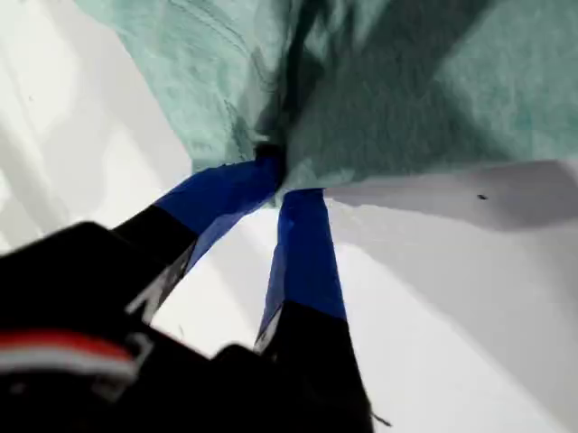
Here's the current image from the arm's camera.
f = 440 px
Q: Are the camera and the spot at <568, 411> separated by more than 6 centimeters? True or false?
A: true
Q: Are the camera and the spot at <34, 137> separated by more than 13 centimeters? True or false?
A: true
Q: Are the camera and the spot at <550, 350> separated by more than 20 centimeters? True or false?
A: false
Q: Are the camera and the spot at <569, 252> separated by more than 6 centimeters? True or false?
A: true
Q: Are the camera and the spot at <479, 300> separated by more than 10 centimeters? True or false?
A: true
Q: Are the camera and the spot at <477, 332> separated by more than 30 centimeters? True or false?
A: false
